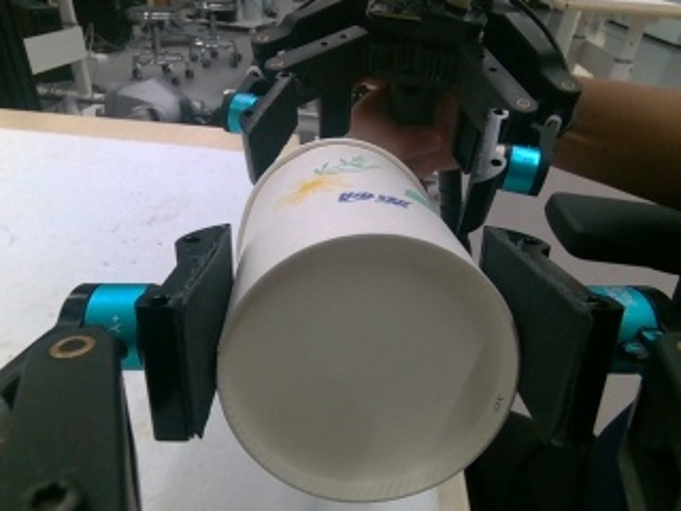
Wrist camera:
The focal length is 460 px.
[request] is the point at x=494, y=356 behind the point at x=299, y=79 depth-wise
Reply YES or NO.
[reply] NO
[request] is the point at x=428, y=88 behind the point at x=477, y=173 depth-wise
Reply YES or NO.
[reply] YES
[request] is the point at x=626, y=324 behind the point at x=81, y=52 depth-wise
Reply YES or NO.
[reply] NO
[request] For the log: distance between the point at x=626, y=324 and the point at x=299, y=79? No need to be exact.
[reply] About 0.14 meters.
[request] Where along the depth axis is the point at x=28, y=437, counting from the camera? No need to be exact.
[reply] It's 0.05 meters away.
